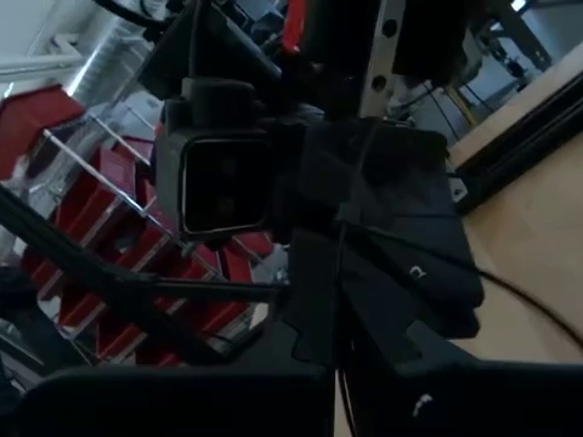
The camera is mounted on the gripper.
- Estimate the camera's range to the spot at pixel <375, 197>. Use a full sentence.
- Seen from the camera, the spot at pixel <375, 197> lies at a depth of 0.151 m.
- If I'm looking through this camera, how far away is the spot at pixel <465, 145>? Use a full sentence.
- The spot at pixel <465, 145> appears at a camera distance of 0.544 m.
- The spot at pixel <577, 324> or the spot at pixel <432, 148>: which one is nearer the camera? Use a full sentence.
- Between the spot at pixel <577, 324> and the spot at pixel <432, 148>, the one closer to the camera is the spot at pixel <432, 148>.
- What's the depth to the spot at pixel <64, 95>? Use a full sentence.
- Looking through the camera, the spot at pixel <64, 95> is about 2.018 m away.
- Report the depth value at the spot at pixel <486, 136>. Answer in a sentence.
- The distance from the camera to the spot at pixel <486, 136> comes out to 0.510 m.
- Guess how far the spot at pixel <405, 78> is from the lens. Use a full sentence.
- The spot at pixel <405, 78> appears at a camera distance of 0.164 m.
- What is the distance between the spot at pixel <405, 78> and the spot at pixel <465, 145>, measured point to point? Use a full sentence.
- A straight line from the spot at pixel <405, 78> to the spot at pixel <465, 145> would be 0.430 m long.
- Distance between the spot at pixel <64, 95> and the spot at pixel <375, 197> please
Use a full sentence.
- Measured point to point, the spot at pixel <64, 95> and the spot at pixel <375, 197> are 2.297 m apart.
